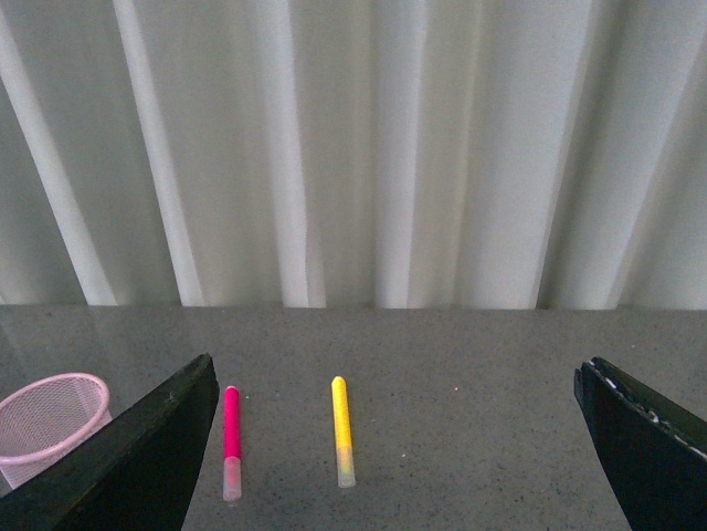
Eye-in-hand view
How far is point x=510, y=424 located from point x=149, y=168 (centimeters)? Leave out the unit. 55.5
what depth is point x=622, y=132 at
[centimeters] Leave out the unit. 54.8
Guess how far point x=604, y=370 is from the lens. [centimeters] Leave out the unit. 9.1
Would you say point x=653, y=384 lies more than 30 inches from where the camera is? no
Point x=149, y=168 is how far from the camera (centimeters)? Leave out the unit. 59.9
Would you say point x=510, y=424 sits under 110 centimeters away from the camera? yes
